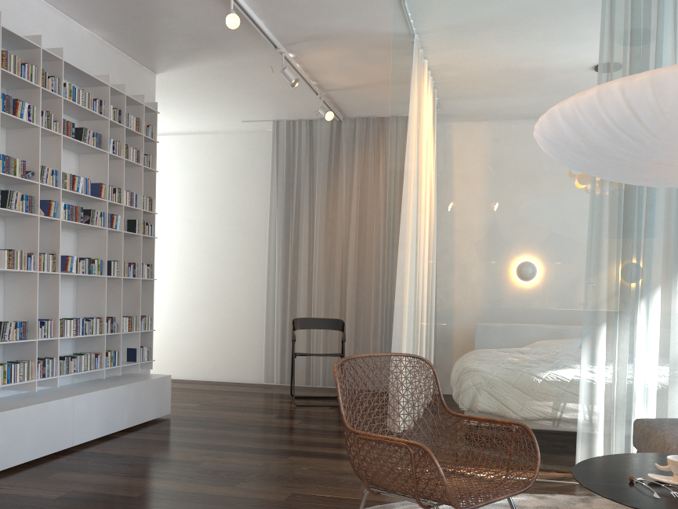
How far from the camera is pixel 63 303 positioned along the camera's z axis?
15.2 ft

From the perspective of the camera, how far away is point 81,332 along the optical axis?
14.7 feet

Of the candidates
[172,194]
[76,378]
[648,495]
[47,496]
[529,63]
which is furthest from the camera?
[172,194]

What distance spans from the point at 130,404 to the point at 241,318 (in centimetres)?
289

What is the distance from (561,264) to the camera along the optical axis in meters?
3.74

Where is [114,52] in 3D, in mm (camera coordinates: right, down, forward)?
(-1676, -1493, 5302)

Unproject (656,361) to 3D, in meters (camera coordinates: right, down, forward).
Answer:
(1.66, 0.56, 3.60)

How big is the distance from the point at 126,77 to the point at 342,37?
5.68 ft

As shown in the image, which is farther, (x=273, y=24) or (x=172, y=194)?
(x=172, y=194)

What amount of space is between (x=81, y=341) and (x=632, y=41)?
3865mm

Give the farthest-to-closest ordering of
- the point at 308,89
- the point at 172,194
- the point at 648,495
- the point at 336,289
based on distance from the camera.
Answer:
the point at 172,194, the point at 336,289, the point at 308,89, the point at 648,495

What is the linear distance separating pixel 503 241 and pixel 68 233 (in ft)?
9.43

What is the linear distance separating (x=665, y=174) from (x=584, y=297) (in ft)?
4.06

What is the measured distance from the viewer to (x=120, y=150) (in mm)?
4994

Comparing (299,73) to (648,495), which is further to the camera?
(299,73)

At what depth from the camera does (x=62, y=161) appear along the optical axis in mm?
4661

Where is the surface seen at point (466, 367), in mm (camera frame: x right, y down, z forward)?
(710, 627, 3816)

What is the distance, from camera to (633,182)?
110 inches

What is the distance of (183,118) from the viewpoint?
7324 millimetres

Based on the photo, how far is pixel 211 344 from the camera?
25.2ft

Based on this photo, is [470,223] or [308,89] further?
[308,89]

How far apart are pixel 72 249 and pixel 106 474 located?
1782mm

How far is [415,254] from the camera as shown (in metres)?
3.93
